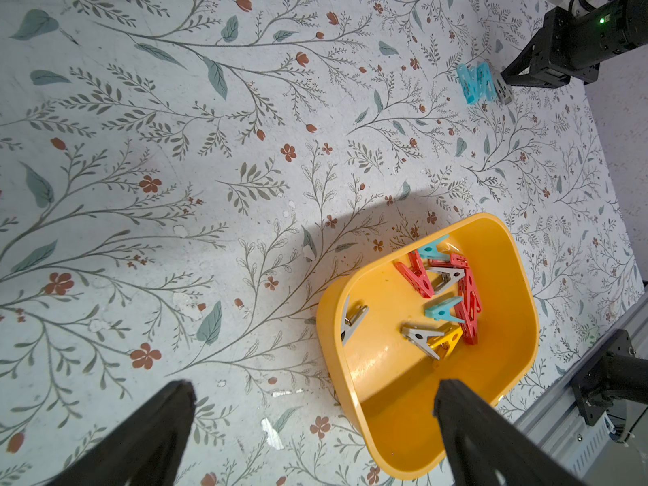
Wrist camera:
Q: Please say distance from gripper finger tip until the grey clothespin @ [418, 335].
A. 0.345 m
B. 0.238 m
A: B
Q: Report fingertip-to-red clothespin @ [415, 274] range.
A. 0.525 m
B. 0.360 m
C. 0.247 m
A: C
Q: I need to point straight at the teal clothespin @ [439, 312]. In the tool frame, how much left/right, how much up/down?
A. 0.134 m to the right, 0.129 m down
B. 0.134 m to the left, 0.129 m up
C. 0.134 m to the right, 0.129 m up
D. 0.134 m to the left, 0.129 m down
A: A
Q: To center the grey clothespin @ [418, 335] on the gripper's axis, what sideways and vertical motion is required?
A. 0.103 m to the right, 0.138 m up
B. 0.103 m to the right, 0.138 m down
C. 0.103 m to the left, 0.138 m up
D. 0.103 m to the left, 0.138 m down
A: B
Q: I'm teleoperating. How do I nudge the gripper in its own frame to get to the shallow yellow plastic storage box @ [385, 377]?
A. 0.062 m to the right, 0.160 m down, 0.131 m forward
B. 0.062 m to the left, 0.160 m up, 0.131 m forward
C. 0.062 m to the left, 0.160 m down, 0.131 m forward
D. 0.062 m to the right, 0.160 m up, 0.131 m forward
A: A
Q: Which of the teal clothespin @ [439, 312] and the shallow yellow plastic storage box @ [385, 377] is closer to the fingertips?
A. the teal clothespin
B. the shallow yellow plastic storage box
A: B
